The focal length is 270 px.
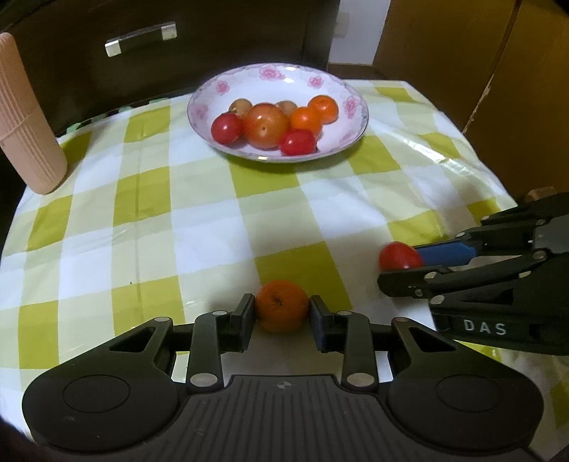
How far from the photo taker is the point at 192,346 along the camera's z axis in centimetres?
7.7

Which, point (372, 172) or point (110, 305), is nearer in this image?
point (110, 305)

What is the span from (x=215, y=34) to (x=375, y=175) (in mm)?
278

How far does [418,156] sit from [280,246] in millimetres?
194

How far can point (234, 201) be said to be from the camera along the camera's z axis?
21.9 centimetres

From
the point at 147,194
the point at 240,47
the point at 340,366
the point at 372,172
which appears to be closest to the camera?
the point at 340,366

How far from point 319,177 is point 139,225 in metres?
0.164

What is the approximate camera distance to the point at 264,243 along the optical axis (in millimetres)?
201

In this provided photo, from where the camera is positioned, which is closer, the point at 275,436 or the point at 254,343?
the point at 275,436

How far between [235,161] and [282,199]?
0.062m

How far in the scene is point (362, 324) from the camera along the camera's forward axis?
0.306ft

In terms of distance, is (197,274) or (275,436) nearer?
(275,436)

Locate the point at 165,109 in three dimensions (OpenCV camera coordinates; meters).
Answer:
(-0.148, -0.163, 0.279)

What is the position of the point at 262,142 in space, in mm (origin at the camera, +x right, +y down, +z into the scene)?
(-19, -87, 223)

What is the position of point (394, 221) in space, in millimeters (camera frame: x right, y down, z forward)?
(96, -17, 218)

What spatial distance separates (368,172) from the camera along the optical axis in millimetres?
246

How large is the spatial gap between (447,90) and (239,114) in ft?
2.257

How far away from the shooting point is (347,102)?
0.267m

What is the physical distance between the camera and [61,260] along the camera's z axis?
173 millimetres

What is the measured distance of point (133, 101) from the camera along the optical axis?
0.298 metres

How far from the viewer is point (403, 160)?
10.22 inches

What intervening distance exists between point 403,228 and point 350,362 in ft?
0.575

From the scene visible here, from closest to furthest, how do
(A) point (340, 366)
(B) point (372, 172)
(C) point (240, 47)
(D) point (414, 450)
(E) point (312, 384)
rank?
(D) point (414, 450), (E) point (312, 384), (A) point (340, 366), (B) point (372, 172), (C) point (240, 47)
